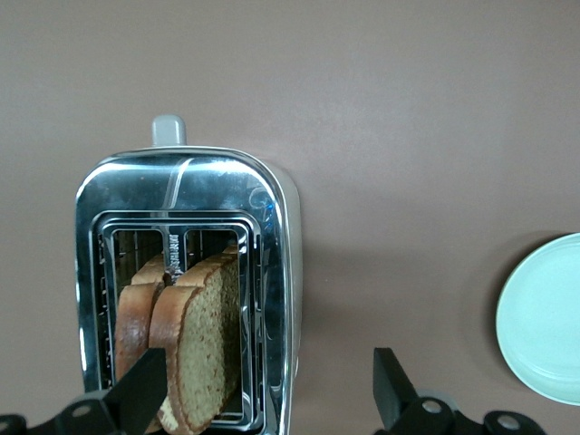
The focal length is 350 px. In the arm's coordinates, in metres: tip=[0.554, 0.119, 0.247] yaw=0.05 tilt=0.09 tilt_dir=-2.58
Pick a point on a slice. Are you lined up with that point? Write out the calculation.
Slice: at (196, 313)
Spot straight below the gripper: (286, 298)
Gap right in the picture ≈ -0.054 m
Gap up in the picture ≈ -0.001 m
Picture right, in the arm's axes = (cos(yaw), sin(yaw)) = (cos(0.05), sin(0.05)) = (0.999, 0.050)
Picture up, in the arm's axes = (-sin(yaw), cos(yaw)) = (-0.050, 0.999)
Move = gap right · picture right + gap up · picture up = -0.054 · (0.999, 0.050) + (-0.001) · (-0.050, 0.999) = (-0.054, -0.004) m
New position = tip + move = (0.554, 0.119) + (-0.054, -0.004) = (0.500, 0.115) m
Length of the move = √((-0.054)² + (-0.004)²) = 0.054 m
Lined up (within 0.02 m)? 0.054 ≥ 0.02, so no
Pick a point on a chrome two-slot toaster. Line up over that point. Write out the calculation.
Chrome two-slot toaster: at (182, 201)
Spot straight below the gripper: (286, 298)
Gap right in the picture ≈ -0.067 m
Gap up in the picture ≈ 0.066 m
Picture right, in the arm's axes = (cos(yaw), sin(yaw)) = (cos(0.05), sin(0.05)) = (0.999, 0.050)
Picture up, in the arm's axes = (-sin(yaw), cos(yaw)) = (-0.050, 0.999)
Move = gap right · picture right + gap up · picture up = -0.067 · (0.999, 0.050) + 0.066 · (-0.050, 0.999) = (-0.070, 0.063) m
New position = tip + move = (0.554, 0.119) + (-0.070, 0.063) = (0.484, 0.182) m
Length of the move = √((-0.070)² + 0.063²) = 0.094 m
Lined up before moving (within 0.02 m)? 0.094 ≥ 0.02, so no
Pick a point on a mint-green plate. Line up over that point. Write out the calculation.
Mint-green plate: at (538, 307)
Spot straight below the gripper: (286, 298)
Gap right in the picture ≈ 0.275 m
Gap up in the picture ≈ -0.074 m
Picture right, in the arm's axes = (cos(yaw), sin(yaw)) = (cos(0.05), sin(0.05)) = (0.999, 0.050)
Picture up, in the arm's axes = (-sin(yaw), cos(yaw)) = (-0.050, 0.999)
Move = gap right · picture right + gap up · picture up = 0.275 · (0.999, 0.050) + (-0.074) · (-0.050, 0.999) = (0.278, -0.060) m
New position = tip + move = (0.554, 0.119) + (0.278, -0.060) = (0.832, 0.059) m
Length of the move = √(0.278² + (-0.060)²) = 0.284 m
Lined up before moving (within 0.02 m)? 0.284 ≥ 0.02, so no
